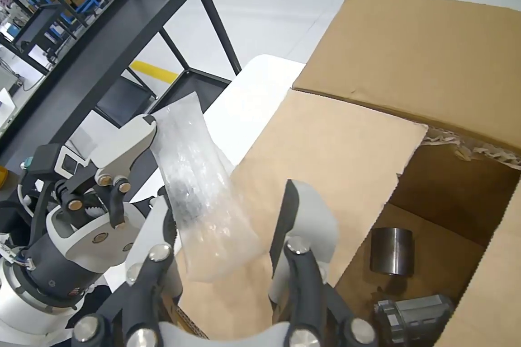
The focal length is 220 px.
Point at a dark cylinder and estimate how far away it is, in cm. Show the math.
Position in the image: (391, 246)
Edges: (391, 275), (393, 227)
Size in pixels = √((393 − 391)² + (275 − 227)²) = 48 px
Physical size ≈ 5.1 cm
Distance from the camera = focal length × physical size / size in pixels = 220 × 5.1 / 48 = 23.4 cm
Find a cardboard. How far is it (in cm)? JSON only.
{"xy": [450, 65], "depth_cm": 15.5}
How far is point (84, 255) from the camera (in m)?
0.159
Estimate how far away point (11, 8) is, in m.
1.984
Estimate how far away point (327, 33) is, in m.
0.214
